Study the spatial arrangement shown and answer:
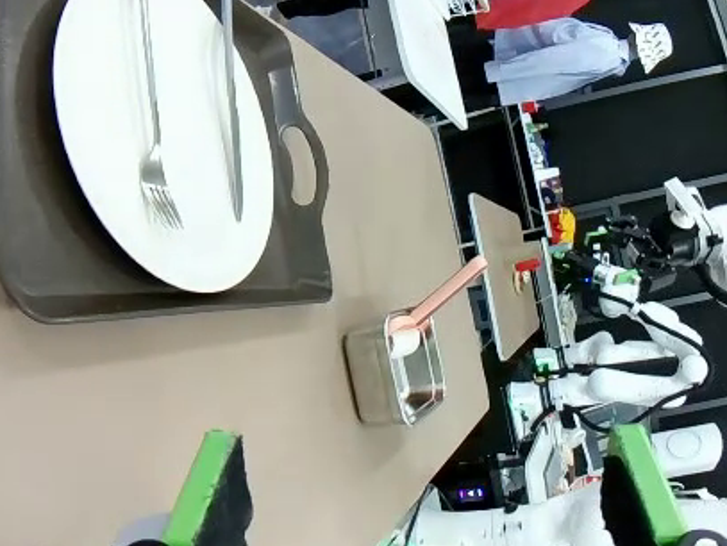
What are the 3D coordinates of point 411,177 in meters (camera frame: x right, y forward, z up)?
(0.080, 1.084, 0.161)

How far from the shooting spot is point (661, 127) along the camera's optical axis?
4.414 meters

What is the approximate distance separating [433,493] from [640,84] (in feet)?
13.664

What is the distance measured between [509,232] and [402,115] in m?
1.813

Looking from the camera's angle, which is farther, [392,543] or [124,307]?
[392,543]

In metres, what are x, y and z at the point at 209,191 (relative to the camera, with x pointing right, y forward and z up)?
(-0.120, 0.495, 0.063)

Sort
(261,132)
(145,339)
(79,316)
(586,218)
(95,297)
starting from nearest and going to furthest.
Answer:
(79,316)
(95,297)
(145,339)
(261,132)
(586,218)

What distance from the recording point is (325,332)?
0.666 m

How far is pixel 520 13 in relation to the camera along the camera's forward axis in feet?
8.116

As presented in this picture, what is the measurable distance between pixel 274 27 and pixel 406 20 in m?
0.864

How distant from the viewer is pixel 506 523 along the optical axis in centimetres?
108.9

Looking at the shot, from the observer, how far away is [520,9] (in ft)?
8.084

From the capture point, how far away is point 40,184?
34.4 centimetres

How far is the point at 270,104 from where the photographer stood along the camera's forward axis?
2.070ft

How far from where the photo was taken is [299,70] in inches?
28.85

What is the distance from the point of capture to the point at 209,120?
0.511m

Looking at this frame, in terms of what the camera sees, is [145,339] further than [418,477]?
No

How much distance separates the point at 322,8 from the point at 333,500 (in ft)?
8.162

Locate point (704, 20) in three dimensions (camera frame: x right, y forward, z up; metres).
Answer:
(2.529, 4.139, 1.906)

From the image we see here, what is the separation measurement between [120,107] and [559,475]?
268.7 centimetres

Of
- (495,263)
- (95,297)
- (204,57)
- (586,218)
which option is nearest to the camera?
(95,297)

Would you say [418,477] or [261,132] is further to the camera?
[418,477]

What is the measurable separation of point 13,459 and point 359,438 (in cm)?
44.1
